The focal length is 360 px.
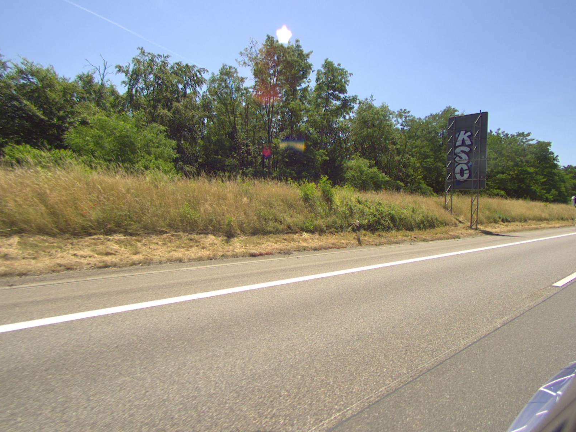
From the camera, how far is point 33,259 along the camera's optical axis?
836cm

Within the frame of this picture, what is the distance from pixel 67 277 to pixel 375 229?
15.3 meters

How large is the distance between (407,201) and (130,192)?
1844cm

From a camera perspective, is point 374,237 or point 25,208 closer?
point 25,208

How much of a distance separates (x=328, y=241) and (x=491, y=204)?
96.1 feet

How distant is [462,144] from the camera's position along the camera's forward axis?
30.6 meters

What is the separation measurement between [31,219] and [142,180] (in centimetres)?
424

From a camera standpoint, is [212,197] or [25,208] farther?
[212,197]

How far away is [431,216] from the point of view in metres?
24.3

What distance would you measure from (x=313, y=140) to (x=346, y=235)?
2959 cm

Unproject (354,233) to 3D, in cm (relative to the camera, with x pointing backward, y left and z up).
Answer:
(-1801, -329, -85)

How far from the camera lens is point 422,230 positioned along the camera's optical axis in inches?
882

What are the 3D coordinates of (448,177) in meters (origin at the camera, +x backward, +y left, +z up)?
(-29.93, -13.00, 3.02)

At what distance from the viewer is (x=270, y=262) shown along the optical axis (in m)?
10.5

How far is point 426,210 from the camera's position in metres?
24.8

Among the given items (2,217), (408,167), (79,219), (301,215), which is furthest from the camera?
(408,167)

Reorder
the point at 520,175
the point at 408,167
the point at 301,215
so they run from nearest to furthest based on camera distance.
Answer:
the point at 301,215 → the point at 408,167 → the point at 520,175

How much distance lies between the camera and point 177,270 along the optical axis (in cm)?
895

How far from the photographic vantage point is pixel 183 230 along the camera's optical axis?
41.4 feet

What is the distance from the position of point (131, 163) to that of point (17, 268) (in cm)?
1570

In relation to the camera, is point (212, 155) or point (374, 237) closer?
point (374, 237)

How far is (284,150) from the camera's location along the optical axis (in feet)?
128

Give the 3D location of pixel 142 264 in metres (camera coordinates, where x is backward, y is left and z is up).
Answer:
(-9.26, 3.86, -1.23)
